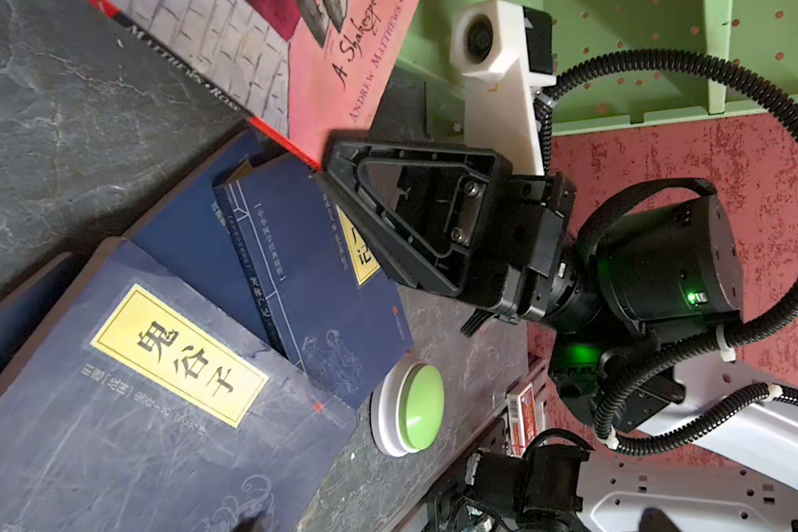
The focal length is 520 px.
> Suppose the image were accidentally flipped left-to-right. On which side of centre would the yellow label @ <145, 334> then be, right or left?
Right.
> Which way should the wrist camera pan, left or right, to push the yellow label @ <145, 334> out of the image soonest?
Right.
